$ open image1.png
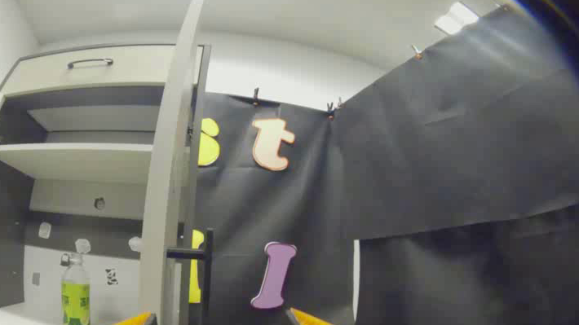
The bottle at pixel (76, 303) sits 26 centimeters from the camera.
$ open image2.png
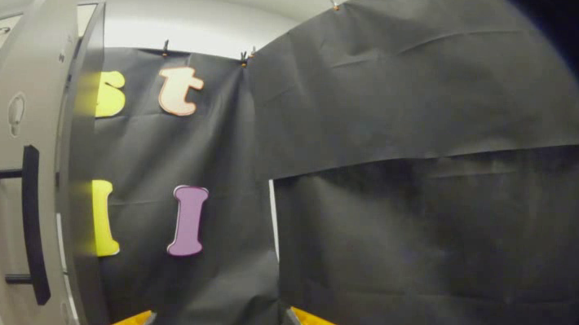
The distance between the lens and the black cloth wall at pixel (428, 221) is 61 centimeters.
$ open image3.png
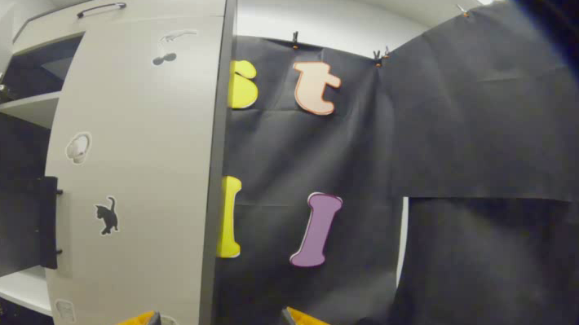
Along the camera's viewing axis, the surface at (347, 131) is 95 centimeters out.
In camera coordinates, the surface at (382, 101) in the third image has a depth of 101 centimeters.
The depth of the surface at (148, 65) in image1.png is 49 centimeters.
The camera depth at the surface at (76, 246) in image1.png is 47 centimeters.
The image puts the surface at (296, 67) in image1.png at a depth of 144 centimeters.
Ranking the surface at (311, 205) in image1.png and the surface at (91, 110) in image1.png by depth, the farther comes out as the surface at (311, 205) in image1.png.
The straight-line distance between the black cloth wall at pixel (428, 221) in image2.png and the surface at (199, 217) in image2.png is 77 centimeters.
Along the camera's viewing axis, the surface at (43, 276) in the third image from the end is 39 centimeters out.
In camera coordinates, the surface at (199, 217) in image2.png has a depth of 88 centimeters.
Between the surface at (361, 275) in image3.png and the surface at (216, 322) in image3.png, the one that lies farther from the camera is the surface at (361, 275) in image3.png.
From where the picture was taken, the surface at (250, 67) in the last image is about 94 centimeters away.
